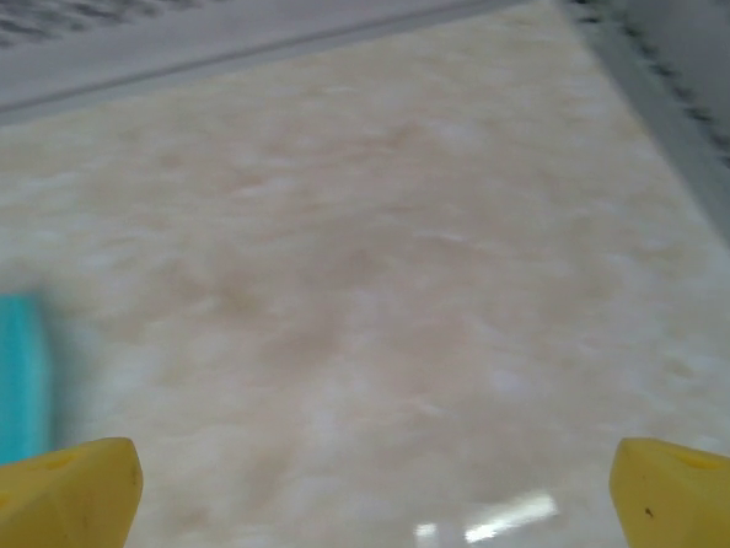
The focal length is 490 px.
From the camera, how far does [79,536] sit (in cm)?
7.7

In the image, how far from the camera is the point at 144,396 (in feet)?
0.95

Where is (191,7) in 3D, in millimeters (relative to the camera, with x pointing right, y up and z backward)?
(-140, 214, -390)

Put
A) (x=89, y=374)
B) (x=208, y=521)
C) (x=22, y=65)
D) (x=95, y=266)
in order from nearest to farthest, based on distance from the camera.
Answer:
(x=208, y=521) < (x=89, y=374) < (x=95, y=266) < (x=22, y=65)

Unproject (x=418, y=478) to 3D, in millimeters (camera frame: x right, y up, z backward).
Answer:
(30, -115, -270)

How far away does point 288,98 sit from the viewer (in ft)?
1.28

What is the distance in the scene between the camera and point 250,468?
273 millimetres

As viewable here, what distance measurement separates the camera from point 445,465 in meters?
0.27

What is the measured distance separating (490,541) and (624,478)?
0.20m

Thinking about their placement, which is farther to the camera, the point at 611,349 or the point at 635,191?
the point at 635,191

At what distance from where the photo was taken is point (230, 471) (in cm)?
27.3

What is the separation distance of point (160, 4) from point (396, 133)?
0.702 feet

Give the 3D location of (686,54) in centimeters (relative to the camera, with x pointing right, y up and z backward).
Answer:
(28.1, 19.2, -41.4)

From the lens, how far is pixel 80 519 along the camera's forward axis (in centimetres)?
7.7

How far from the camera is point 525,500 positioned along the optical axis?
0.26 metres

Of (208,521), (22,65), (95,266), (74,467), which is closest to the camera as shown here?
(74,467)

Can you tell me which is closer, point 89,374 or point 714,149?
point 89,374

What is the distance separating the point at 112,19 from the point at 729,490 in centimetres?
46.9

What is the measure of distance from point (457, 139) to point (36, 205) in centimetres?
31.2

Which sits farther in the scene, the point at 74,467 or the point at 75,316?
the point at 75,316

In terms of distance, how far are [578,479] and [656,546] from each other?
0.704 feet

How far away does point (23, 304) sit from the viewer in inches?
12.38

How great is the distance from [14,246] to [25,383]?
0.10 m
